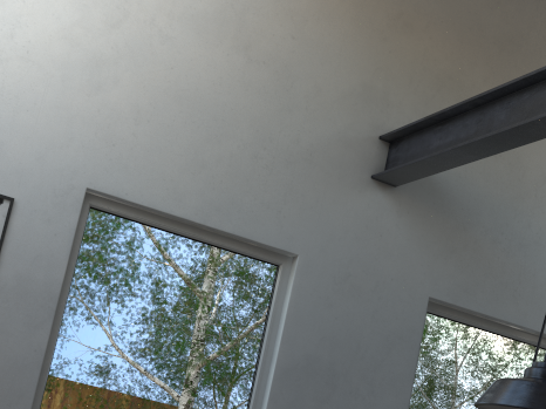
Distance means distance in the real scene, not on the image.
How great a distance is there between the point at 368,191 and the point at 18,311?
5.55ft

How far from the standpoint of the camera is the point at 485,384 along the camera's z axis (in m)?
4.93

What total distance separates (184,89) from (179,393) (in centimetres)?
130

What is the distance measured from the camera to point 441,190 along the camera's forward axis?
490 cm

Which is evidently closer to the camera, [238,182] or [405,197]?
[238,182]

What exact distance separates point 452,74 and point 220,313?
5.47 ft

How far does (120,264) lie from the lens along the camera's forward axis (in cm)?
430

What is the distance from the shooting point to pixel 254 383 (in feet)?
14.5

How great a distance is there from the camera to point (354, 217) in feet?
15.4

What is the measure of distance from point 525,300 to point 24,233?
8.01 ft

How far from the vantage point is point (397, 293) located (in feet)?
15.5

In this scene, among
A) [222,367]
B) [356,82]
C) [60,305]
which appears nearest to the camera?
[60,305]

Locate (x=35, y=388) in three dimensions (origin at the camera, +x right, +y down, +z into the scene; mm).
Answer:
(-941, 724, 3983)

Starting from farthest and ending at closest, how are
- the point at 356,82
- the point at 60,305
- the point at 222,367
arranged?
the point at 356,82
the point at 222,367
the point at 60,305

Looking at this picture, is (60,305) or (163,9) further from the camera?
(163,9)

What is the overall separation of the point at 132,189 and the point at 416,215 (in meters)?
1.37

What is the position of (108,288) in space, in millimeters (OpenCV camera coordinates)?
(-690, 354, 4262)

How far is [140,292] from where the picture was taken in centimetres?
431

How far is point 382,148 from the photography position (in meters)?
4.81

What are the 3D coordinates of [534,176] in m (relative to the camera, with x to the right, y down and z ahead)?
(1.31, -0.14, 5.15)

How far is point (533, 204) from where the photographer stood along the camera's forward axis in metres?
5.12

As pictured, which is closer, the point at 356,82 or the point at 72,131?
the point at 72,131

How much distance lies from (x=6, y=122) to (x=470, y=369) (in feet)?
7.97
